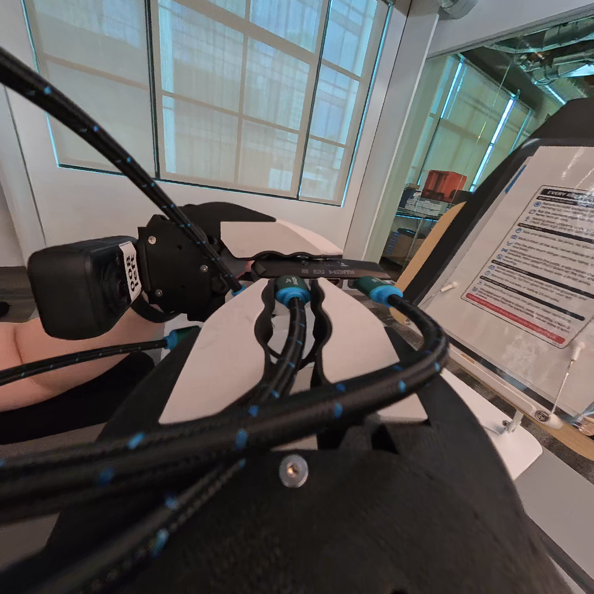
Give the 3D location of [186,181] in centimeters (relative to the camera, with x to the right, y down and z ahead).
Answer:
(-111.3, -116.0, 250.9)

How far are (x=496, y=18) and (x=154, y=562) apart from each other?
12.073ft

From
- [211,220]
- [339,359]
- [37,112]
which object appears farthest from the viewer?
[37,112]

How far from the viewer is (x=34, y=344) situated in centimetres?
29.1

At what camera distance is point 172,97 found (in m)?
2.178

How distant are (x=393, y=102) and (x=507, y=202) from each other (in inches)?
134.66

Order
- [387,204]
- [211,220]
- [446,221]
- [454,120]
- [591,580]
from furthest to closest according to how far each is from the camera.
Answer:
[454,120] → [387,204] → [446,221] → [591,580] → [211,220]

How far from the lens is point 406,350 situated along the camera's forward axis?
0.274ft

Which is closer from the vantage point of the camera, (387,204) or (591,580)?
(591,580)

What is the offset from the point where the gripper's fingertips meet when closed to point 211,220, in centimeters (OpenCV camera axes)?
(-6.1, -4.8, 3.6)

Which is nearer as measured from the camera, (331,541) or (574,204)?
(331,541)

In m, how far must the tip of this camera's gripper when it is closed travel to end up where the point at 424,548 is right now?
0.117

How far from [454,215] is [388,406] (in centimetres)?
46.7

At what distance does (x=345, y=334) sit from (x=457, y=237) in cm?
42.0

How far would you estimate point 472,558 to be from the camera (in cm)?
4.0

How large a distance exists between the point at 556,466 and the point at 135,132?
304.4 cm

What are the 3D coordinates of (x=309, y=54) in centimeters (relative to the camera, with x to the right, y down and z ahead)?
(13.0, -244.9, 251.5)

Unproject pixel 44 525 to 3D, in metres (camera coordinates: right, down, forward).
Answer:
(-0.234, 0.212, 0.231)

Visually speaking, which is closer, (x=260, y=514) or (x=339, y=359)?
(x=260, y=514)

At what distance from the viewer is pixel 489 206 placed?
1.254 feet

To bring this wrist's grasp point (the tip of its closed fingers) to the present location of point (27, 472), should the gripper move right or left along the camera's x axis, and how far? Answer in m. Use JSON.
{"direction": "left", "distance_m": 0.045}

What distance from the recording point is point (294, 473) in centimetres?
5.2

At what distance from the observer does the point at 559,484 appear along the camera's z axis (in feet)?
1.182

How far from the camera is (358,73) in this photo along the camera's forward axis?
281.2 centimetres

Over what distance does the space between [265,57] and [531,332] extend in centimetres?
314.0

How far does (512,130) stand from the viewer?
14.542 ft

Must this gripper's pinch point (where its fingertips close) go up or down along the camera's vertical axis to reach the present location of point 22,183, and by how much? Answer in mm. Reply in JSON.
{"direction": "up", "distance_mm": 848}
